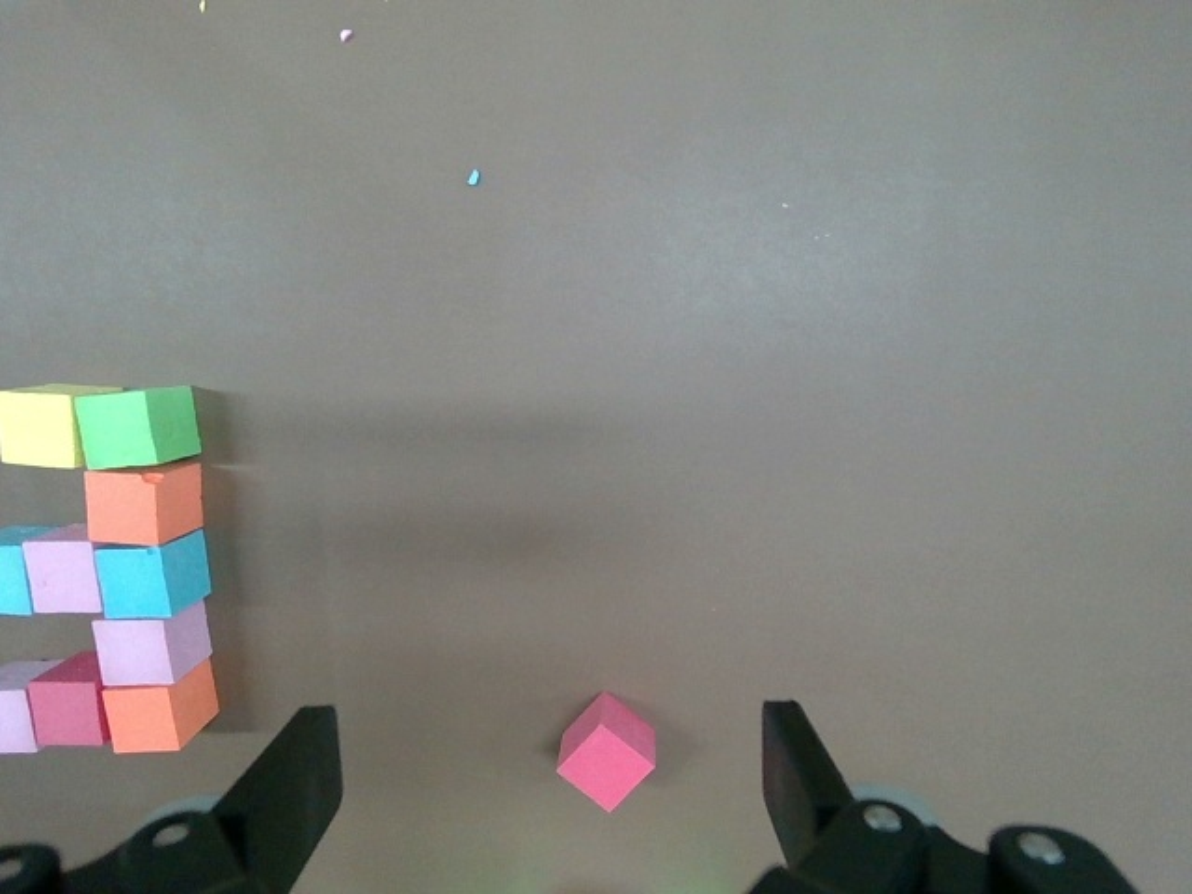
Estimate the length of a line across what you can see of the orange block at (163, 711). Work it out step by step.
True span: about 5.8 cm
Edges: (156, 686), (174, 749)
Apparent span = sqrt((174 - 156)^2 + (749 - 686)^2) = 66 px
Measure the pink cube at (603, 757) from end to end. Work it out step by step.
True span: about 7.7 cm
Edges: (578, 789), (636, 716)
Apparent span = sqrt((636 - 578)^2 + (789 - 716)^2) = 93 px
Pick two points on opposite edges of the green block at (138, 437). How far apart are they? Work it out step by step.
True span: about 5.7 cm
Edges: (133, 392), (142, 464)
Apparent span = sqrt((142 - 133)^2 + (464 - 392)^2) = 73 px
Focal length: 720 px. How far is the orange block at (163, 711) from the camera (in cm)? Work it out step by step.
Distance = focal length * true span / apparent span = 720 * 5.8 / 66 = 63.3 cm
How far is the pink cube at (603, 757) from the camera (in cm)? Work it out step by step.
Distance = focal length * true span / apparent span = 720 * 7.7 / 93 = 59.6 cm
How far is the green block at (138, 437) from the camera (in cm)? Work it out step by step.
Distance = focal length * true span / apparent span = 720 * 5.7 / 73 = 56.2 cm
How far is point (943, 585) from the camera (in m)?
0.616
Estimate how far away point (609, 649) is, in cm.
64.3
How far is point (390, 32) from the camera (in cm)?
56.2
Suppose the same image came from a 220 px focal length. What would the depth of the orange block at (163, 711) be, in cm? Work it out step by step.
Distance = focal length * true span / apparent span = 220 * 5.8 / 66 = 19.3 cm
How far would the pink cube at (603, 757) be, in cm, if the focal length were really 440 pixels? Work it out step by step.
Distance = focal length * true span / apparent span = 440 * 7.7 / 93 = 36.4 cm
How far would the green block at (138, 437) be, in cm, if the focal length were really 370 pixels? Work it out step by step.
Distance = focal length * true span / apparent span = 370 * 5.7 / 73 = 28.9 cm
